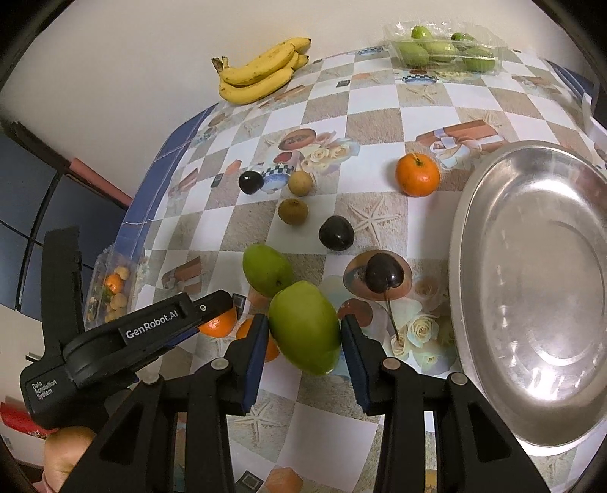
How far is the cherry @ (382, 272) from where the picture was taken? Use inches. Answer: 5.8 in
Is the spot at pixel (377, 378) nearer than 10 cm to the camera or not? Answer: Yes
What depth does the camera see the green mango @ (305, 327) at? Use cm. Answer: 11.2 cm
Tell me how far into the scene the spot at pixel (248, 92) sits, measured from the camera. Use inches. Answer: 14.4 in
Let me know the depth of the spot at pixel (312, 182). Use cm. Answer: 21.7 cm
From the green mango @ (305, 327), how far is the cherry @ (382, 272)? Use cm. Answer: 6.8 cm
